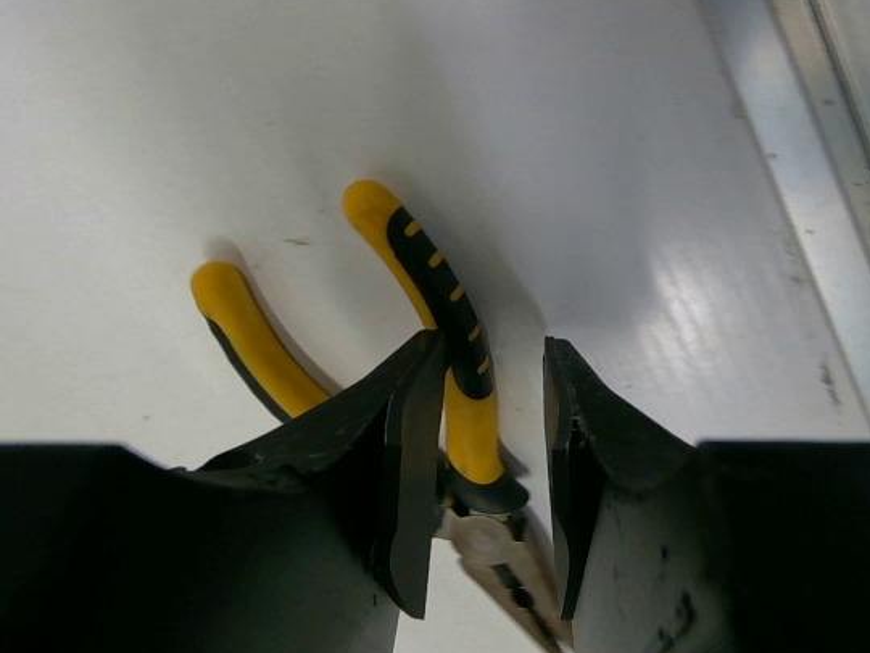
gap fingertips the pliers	57 mm
